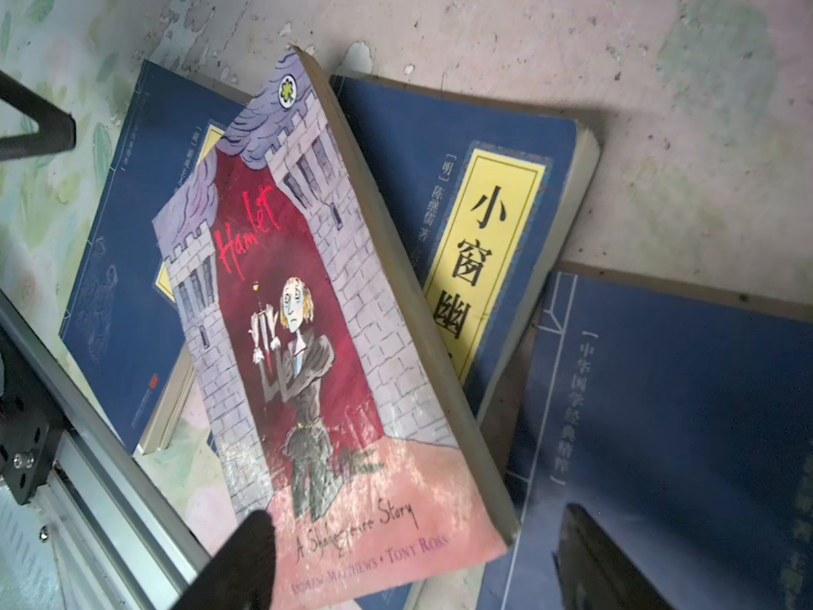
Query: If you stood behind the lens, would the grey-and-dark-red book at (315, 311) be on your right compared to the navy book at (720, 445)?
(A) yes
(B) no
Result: B
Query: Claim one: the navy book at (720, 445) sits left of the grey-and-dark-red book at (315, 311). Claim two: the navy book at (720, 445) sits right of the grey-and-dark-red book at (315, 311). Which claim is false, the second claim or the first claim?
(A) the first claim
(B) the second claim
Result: A
